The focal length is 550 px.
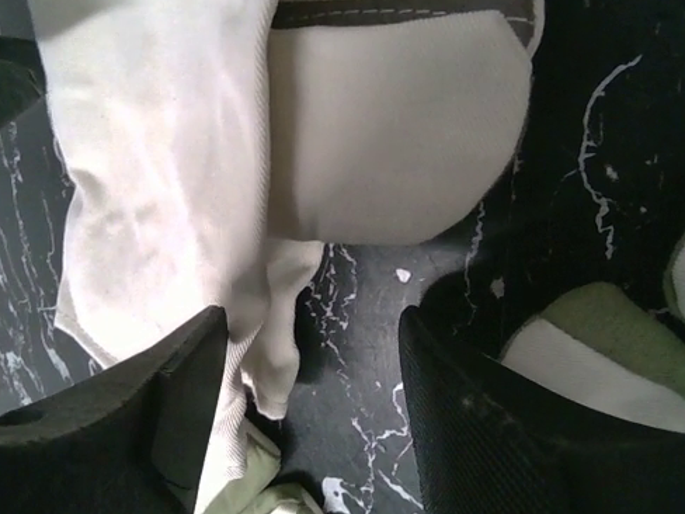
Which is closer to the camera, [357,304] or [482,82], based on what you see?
[482,82]

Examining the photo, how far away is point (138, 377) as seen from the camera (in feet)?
0.30

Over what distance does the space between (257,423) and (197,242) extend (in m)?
0.10

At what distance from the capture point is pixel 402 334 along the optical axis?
15.2cm

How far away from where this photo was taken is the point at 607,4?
0.10 meters

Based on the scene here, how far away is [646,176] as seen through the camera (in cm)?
10.8

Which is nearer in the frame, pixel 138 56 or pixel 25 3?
pixel 138 56

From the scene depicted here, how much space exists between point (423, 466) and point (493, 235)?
5.6cm

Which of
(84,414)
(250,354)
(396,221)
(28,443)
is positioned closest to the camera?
(28,443)

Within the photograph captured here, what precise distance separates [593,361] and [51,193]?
0.821ft

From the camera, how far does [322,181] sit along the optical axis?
0.12 metres

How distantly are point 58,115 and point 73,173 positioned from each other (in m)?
0.02

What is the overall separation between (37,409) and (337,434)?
0.418 feet

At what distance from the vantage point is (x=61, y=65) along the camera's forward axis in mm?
185

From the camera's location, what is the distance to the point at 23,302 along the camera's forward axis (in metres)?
0.33

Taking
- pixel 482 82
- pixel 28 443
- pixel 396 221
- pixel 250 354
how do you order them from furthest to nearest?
pixel 250 354, pixel 396 221, pixel 482 82, pixel 28 443

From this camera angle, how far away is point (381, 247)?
15.3 centimetres

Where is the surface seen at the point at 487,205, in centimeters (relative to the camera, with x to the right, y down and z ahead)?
(3.4, -1.2, 13.0)

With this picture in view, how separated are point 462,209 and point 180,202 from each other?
92 millimetres

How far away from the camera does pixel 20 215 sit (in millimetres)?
294

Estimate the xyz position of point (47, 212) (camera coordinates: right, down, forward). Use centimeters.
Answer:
(-15.0, -2.2, 27.2)

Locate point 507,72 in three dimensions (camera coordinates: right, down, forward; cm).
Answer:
(2.8, -3.2, 9.4)
